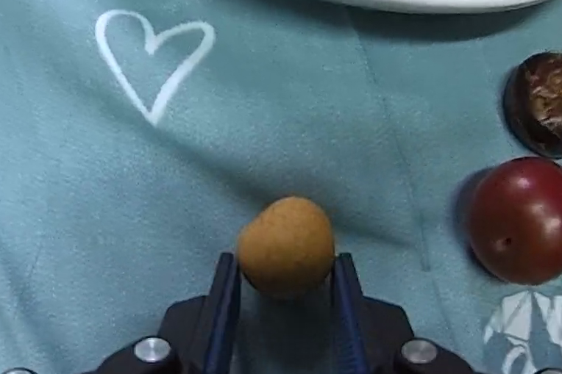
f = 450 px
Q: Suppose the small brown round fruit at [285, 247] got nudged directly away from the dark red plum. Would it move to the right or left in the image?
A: left
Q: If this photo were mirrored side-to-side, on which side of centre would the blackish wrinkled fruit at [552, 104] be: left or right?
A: left
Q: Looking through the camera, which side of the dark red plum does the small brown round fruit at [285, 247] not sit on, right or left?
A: right
